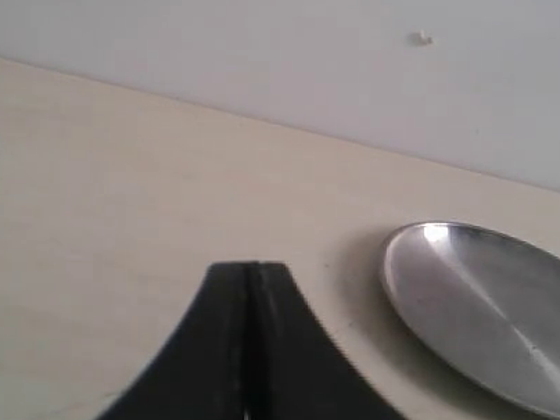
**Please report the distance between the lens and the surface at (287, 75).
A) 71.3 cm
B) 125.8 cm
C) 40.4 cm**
A

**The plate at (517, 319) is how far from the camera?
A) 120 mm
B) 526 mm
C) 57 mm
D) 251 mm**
B

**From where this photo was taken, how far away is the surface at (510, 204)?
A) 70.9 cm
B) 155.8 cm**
A

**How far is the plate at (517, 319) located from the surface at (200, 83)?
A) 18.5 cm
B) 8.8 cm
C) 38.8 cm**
C

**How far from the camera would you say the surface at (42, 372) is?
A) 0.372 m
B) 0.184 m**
A

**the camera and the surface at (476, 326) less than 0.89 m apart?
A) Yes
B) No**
A

